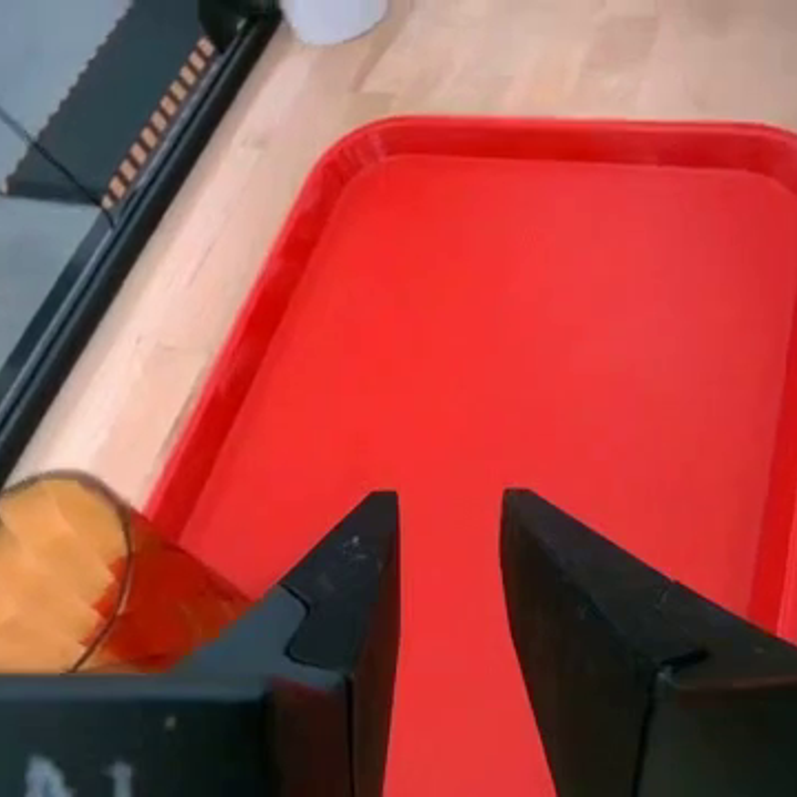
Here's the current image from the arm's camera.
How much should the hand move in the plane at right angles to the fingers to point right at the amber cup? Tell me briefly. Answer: About 150 millimetres to the left and 135 millimetres down.
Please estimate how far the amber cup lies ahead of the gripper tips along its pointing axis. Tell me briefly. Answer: Looks like 178 millimetres.
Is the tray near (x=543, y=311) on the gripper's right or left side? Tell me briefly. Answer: Right, I think.
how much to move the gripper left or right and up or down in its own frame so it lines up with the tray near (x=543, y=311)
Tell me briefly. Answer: Go 87 millimetres to the right and 42 millimetres down.
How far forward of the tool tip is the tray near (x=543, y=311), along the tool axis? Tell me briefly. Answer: Looks like 344 millimetres.
